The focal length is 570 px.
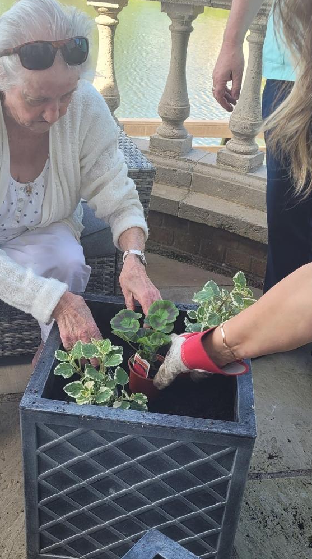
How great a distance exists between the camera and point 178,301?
2764 mm

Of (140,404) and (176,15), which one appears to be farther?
(176,15)

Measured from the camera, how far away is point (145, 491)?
1.35 metres

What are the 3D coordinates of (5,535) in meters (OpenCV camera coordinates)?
(-0.43, 0.72, 1.59)

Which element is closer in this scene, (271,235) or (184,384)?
(184,384)

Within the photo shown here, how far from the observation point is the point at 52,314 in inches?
60.4

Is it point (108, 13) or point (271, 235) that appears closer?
point (271, 235)

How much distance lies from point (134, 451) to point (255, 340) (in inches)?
14.6

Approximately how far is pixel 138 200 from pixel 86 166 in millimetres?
207

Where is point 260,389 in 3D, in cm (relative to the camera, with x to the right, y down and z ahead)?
(41, 43, 225)

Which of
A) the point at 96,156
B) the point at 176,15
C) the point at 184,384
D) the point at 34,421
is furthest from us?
the point at 176,15

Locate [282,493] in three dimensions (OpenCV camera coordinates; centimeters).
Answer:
(40, 68, 180)

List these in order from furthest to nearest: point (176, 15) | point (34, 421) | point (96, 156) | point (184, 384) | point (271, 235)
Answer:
point (176, 15)
point (271, 235)
point (96, 156)
point (184, 384)
point (34, 421)

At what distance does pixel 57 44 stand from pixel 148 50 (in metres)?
15.2

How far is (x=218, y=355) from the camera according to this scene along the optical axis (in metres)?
1.30

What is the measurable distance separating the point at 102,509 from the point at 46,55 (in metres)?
1.17

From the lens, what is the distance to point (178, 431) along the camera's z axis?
1.23 meters

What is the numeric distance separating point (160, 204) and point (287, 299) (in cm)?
197

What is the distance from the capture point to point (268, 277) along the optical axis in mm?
2352

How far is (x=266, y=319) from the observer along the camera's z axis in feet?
3.86

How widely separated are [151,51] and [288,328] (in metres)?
15.8

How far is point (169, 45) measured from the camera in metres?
16.2

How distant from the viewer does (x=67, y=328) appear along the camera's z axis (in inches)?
58.5
